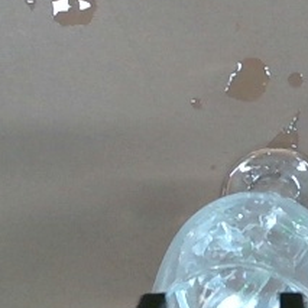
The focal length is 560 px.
Can you tell how far point (187, 291) is from the camera? Answer: About 7.1 inches
Can you tell how far point (158, 136) is from the camera? Answer: About 14.9 inches
Can you tell how far point (151, 282) is from the camera? Answer: About 15.7 inches
Can you tell how far point (133, 200) is from the camera? Answer: About 15.4 inches
Can you tell how far point (256, 201) is from the camera? Answer: About 7.7 inches
Can you tell how far point (13, 97) is from the camera? Answer: About 15.9 inches
What's the camera depth reading for point (133, 138)? Answer: About 15.1 inches
